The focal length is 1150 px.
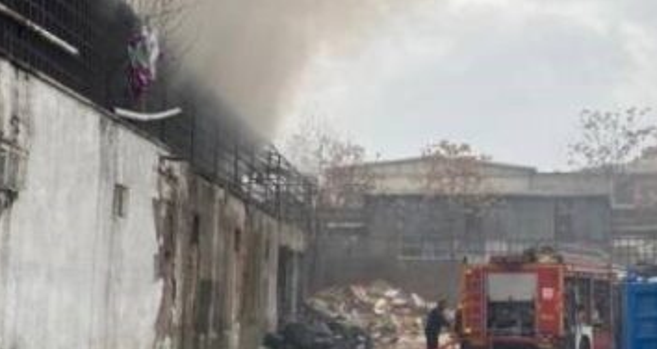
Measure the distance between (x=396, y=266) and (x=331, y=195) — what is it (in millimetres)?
10735

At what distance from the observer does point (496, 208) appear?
4811 centimetres

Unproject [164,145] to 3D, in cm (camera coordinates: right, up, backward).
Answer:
(-218, 39, -1544)

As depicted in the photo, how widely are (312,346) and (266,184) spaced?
4.42 metres

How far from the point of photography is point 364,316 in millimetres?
33093

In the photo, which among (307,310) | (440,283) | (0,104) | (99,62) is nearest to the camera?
(0,104)

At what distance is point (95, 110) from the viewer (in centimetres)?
1220

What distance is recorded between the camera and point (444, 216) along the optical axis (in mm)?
45946

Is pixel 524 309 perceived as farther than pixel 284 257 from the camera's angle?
No

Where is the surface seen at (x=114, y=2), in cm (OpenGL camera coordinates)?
(-275, 220, -1480)

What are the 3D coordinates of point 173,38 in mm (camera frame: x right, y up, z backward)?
(-2547, 2247, -18990)

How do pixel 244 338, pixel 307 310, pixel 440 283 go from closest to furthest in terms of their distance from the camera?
pixel 244 338
pixel 307 310
pixel 440 283

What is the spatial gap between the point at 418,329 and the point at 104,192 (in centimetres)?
2165

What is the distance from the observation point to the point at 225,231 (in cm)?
1956

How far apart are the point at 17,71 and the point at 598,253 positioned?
33.0m

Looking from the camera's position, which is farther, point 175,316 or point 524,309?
point 524,309

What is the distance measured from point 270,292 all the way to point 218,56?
629cm

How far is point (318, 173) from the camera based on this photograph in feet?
164

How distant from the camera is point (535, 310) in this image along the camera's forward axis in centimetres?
2028

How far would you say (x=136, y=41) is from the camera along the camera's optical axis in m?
14.9

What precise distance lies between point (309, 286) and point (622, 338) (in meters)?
18.6

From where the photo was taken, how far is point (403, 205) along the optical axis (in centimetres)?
4601
